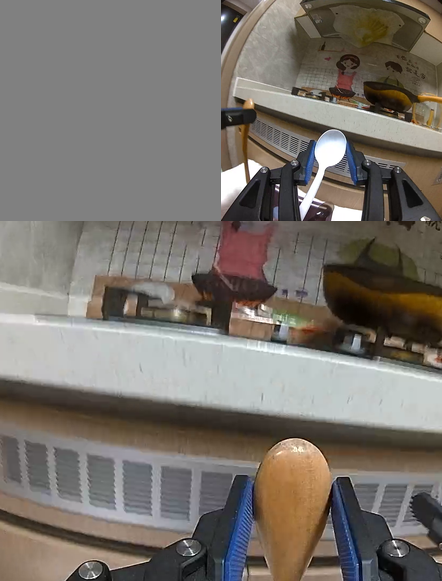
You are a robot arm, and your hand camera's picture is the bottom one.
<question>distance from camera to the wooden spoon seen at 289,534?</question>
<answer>It's about 0.106 m away.</answer>
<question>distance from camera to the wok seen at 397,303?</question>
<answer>It's about 0.449 m away.</answer>
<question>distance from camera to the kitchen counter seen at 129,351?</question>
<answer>It's about 0.250 m away.</answer>
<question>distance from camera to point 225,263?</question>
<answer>It's about 0.787 m away.</answer>
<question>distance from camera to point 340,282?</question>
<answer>It's about 0.516 m away.</answer>
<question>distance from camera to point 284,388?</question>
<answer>It's about 0.256 m away.</answer>
